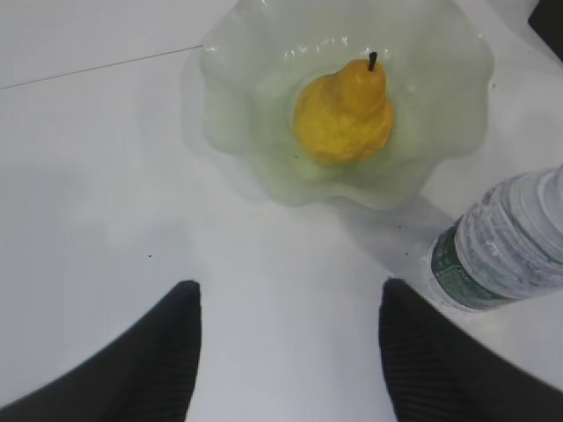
Going by the photo, to move the plate seen at (237, 114) to where the pear seen at (343, 111) is, would you go right or left?
=> right
Is 11 cm of forward travel too little to carry the fingertips to the point where they line up with the plate seen at (237, 114)?
=> yes
So the gripper's too close to the pear seen at (343, 111) — which way should it move in the image, up or down?
=> down
